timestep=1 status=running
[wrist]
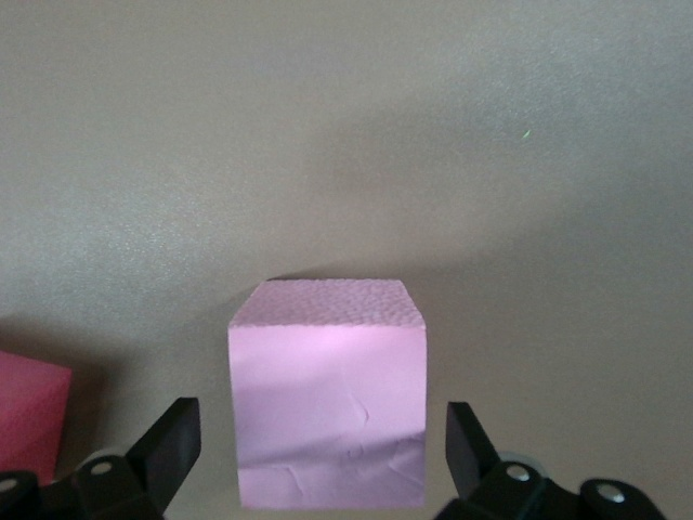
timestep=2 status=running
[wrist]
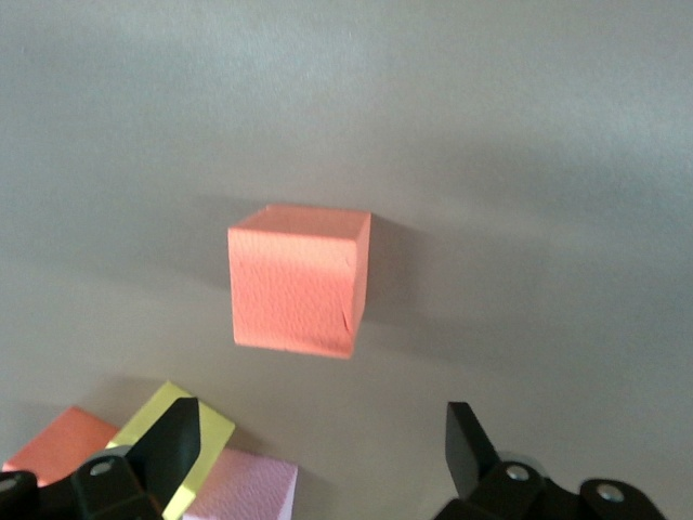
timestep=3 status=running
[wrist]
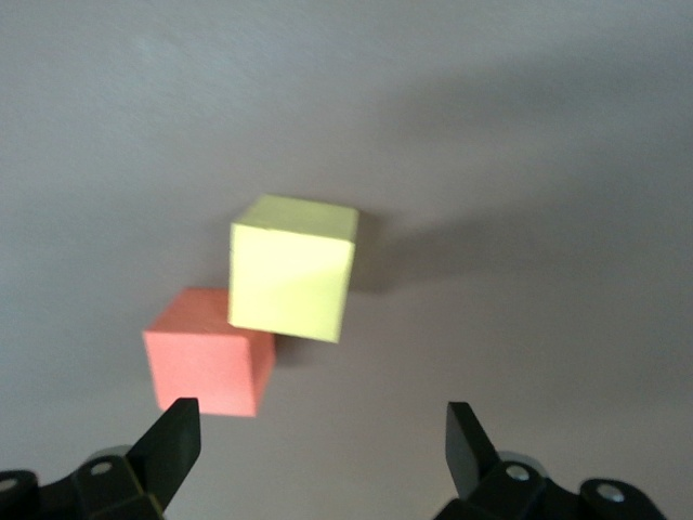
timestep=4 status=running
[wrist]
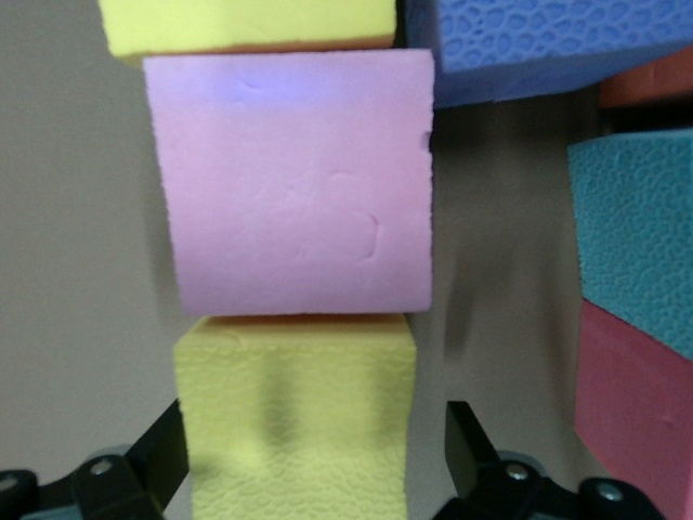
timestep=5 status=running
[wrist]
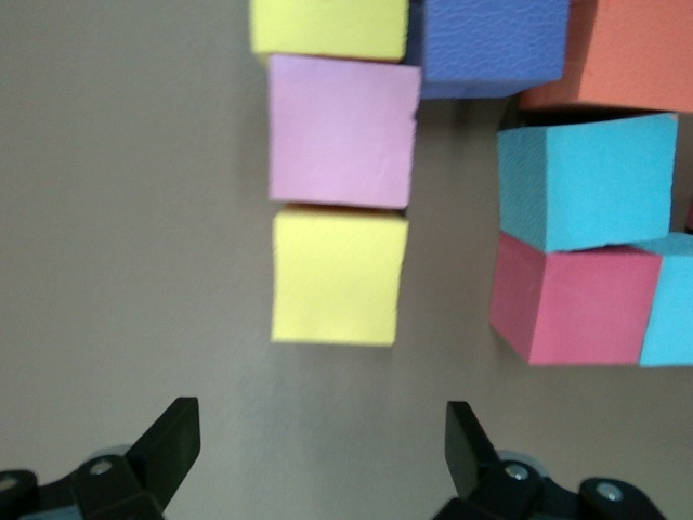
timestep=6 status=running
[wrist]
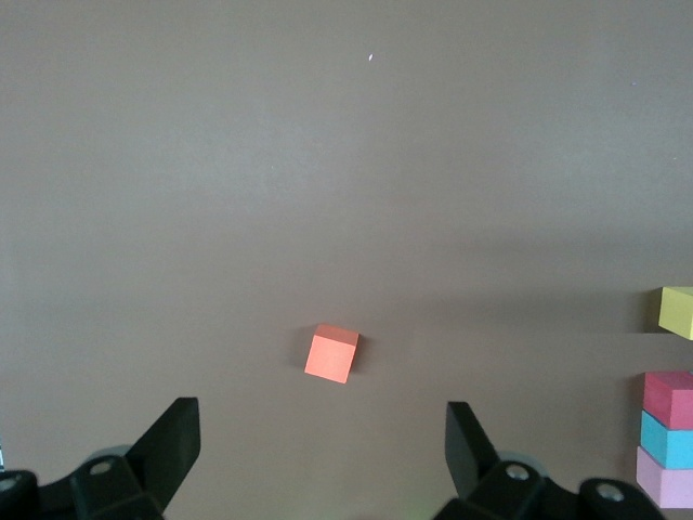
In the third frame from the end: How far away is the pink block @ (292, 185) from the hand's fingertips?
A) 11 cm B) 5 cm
A

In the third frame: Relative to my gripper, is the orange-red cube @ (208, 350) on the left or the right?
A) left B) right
A

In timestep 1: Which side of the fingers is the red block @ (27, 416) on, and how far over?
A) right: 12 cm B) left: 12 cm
B

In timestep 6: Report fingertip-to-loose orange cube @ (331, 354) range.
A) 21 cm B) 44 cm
B

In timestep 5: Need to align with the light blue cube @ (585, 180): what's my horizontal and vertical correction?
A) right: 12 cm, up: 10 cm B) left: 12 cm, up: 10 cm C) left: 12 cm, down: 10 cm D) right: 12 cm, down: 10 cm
A

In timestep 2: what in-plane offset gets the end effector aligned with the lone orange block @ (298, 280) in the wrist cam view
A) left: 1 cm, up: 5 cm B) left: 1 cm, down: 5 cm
A

